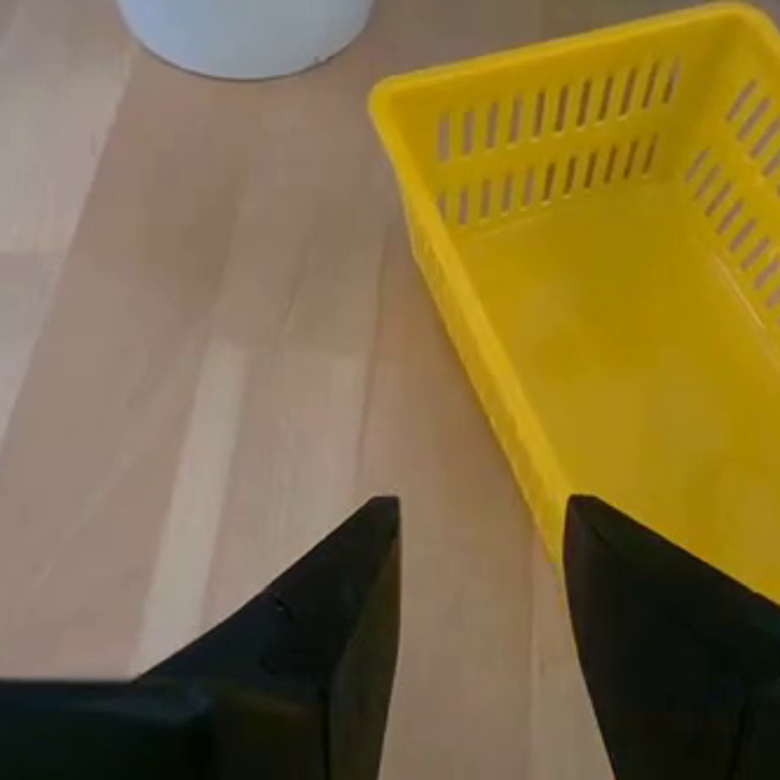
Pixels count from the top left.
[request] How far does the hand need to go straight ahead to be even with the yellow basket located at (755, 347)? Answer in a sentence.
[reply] The approach depth from the fingertips to the yellow basket located at (755, 347) is about 0.118 m.
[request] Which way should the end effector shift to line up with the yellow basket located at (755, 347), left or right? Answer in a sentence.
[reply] In the photo, the yellow basket located at (755, 347) is found to the right of the gripper.
